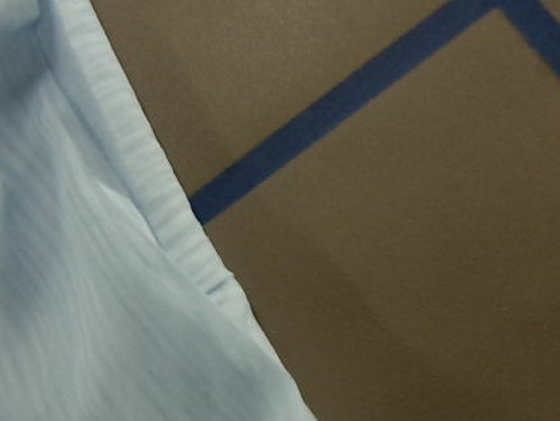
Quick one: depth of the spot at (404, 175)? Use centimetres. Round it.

About 18 centimetres from the camera.

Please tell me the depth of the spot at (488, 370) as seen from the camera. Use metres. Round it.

0.17 metres or so.

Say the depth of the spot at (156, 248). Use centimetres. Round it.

Its depth is about 18 centimetres.

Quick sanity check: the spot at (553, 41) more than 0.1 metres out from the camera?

yes

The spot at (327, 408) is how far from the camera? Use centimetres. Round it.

About 17 centimetres.

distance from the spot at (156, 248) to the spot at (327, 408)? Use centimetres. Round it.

Approximately 7 centimetres.

